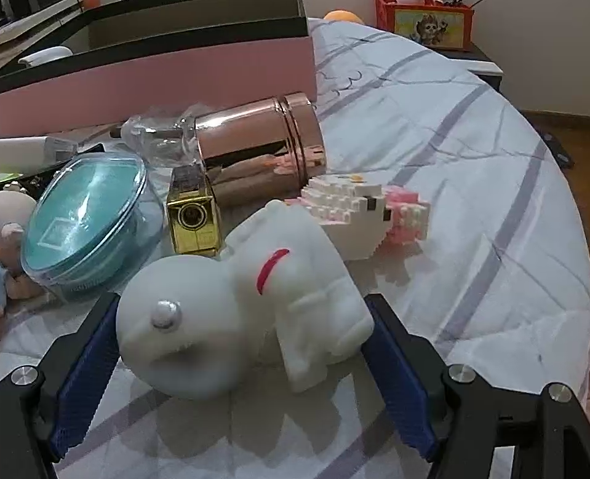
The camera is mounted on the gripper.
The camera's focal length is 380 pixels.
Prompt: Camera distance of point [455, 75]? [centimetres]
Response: Approx. 26.2 cm.

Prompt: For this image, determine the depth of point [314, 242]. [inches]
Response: Approx. 3.7 in.

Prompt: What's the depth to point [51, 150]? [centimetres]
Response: Approx. 18.3 cm.

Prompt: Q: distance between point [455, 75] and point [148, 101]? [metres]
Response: Approx. 0.235 m.

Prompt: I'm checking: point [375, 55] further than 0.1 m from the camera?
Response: Yep.

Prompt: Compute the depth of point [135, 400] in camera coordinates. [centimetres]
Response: Approx. 10.9 cm.

